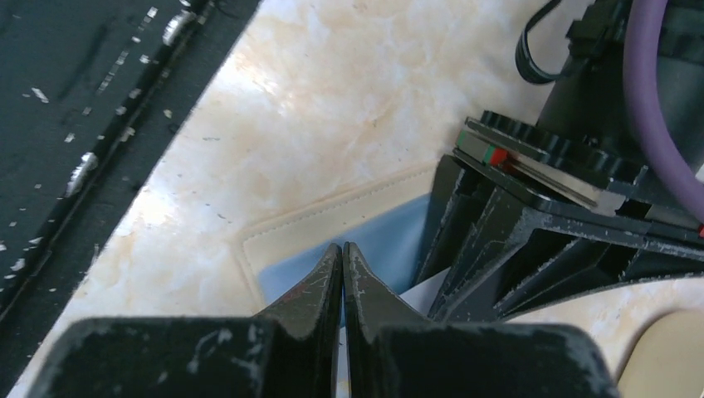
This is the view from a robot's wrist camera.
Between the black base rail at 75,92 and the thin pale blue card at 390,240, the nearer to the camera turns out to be the black base rail.
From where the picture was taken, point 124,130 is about 13 centimeters away.
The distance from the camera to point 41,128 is 12 centimeters.
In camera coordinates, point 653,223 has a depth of 12 centimeters.
